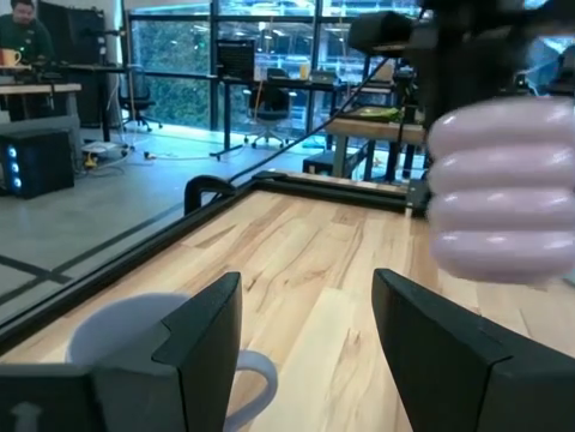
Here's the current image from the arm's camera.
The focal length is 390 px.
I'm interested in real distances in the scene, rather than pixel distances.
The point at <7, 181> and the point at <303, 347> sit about 3.3 m from each other.
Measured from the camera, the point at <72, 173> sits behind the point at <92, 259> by 1.0 m.
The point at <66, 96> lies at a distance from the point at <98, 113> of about 0.7 m.
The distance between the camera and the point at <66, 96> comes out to 3.2 m.
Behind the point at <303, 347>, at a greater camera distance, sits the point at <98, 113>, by 3.5 m.
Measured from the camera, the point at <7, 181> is 2.8 m away.
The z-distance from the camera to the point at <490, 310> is 0.5 m.
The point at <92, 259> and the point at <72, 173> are 1.4 m apart.
